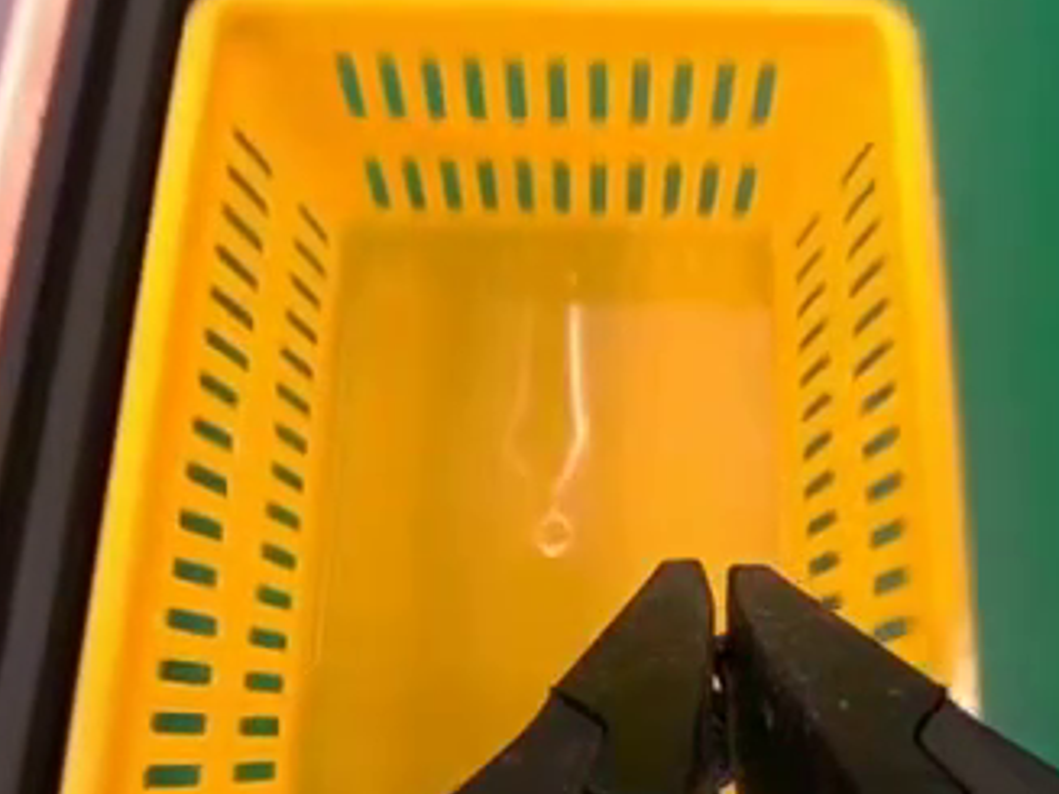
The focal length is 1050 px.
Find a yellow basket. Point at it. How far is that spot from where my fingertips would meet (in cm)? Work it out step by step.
Where the fingertips would meet: at (720, 609), depth ≈ 11.0 cm
Yellow basket: at (539, 322), depth ≈ 20.2 cm
Forward = object depth - fingertip depth = 20.2 - 11.0 = 9.2 cm
Right of the fingertips ≈ -2.6 cm
Down from the fingertips ≈ -3.9 cm
Total distance = sqrt(forward^2 + right^2 + down^2) = sqrt(9.2^2 + (-2.6)^2 + (-3.9)^2) = 10.3 cm
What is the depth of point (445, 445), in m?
0.20
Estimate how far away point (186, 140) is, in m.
0.15
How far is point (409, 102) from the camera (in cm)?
17.4
